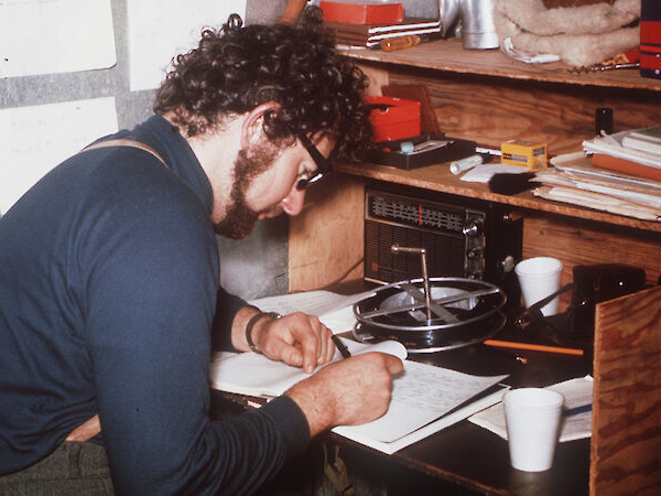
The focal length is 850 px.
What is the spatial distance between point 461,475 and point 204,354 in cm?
45

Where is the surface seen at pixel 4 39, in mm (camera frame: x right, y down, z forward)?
(-657, -421, 1692)

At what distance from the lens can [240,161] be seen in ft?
4.77

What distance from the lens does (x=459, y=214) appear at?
2.04 meters

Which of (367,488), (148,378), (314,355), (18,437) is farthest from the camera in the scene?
(367,488)

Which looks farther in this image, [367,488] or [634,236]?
[367,488]

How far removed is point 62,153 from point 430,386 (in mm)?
924

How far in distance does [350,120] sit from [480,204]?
511 mm

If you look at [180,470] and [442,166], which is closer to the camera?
[180,470]

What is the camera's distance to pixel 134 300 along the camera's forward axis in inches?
42.6

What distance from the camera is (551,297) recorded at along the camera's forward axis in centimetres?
189

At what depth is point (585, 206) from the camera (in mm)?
1683

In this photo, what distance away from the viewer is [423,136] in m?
2.17

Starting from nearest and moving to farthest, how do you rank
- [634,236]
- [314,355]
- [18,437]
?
[18,437], [314,355], [634,236]

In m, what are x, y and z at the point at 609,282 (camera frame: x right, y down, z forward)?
(0.60, 0.07, 1.84)

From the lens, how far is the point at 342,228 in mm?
2419

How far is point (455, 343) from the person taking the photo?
1763mm

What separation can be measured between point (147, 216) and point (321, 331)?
2.13 ft

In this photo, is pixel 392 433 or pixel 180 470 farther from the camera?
pixel 392 433

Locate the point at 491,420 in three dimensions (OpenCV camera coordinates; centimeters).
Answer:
(27, 29, 144)

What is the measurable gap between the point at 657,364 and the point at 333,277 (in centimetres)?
126

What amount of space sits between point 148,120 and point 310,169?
31 centimetres

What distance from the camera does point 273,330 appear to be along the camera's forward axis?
5.71 ft
